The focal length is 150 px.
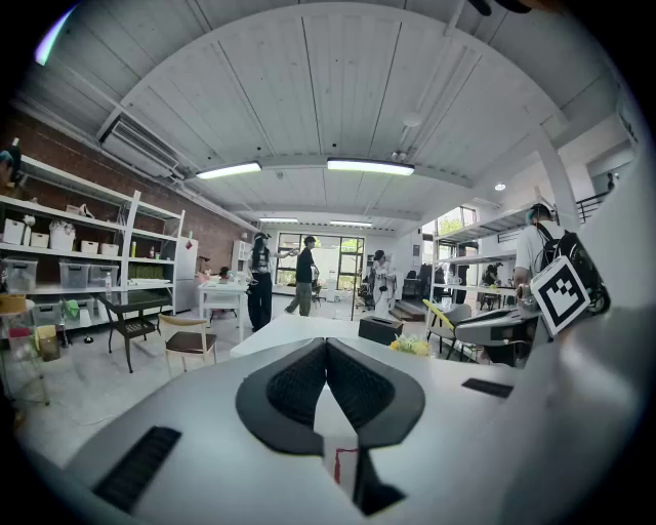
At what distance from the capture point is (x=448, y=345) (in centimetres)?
212.5

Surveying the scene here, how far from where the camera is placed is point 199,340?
101.8 cm

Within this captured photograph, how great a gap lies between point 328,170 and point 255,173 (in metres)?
1.452

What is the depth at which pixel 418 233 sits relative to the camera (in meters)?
5.010

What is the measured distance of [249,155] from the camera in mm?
2129

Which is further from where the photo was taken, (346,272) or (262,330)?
(346,272)

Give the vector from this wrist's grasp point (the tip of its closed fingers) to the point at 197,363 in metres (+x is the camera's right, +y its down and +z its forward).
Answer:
(-1.403, 1.028, 1.111)

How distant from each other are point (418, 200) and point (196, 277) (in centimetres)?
540.5

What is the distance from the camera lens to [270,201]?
13.171 ft

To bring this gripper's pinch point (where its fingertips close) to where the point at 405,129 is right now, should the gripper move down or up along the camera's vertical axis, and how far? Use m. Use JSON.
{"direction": "up", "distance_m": 1.622}

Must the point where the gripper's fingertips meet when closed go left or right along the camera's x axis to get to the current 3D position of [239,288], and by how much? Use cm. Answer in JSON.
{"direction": "left", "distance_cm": 113.9}

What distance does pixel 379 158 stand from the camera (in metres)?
2.087

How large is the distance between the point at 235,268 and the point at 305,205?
3116 millimetres

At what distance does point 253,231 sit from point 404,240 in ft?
17.466

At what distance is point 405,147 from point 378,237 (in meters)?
3.477

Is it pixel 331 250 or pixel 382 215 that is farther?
pixel 331 250

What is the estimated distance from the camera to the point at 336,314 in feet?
13.084

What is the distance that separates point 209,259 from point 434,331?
16.993 feet

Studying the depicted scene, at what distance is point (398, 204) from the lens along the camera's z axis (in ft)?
11.811

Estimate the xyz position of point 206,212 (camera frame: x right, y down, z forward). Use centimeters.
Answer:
(-326.4, -142.3, 352.2)

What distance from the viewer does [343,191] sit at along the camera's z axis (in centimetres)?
329.0

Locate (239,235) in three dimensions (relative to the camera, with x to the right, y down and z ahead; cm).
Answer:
(-309.7, -105.0, 510.1)

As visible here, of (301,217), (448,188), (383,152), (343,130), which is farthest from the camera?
(301,217)

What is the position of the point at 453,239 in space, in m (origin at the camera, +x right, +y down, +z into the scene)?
(2.440, -0.478, 2.439)

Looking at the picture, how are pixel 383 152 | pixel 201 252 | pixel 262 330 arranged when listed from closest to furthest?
pixel 262 330
pixel 383 152
pixel 201 252

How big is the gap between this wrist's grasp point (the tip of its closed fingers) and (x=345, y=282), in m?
5.034

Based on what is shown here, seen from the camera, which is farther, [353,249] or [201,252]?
[353,249]
